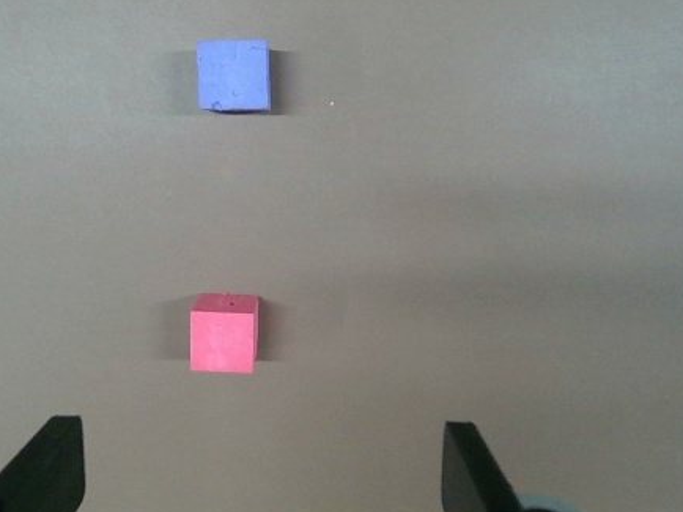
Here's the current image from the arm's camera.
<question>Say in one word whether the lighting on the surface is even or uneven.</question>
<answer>Uneven</answer>
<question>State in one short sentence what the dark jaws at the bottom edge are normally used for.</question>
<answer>They are used for gripping and picking up objects.</answer>
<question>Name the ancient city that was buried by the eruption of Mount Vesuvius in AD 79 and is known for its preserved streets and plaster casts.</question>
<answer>Pompeii</answer>
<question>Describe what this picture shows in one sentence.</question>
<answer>Two small cubes, one blue and one pink, sit apart on a plain greyish-brown surface, with dark gripper fingers at the bottom edge.</answer>
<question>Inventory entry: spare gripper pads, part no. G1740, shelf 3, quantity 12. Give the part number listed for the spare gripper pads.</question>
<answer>G1740</answer>
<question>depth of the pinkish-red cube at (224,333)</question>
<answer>Approx. 0.57 m.</answer>
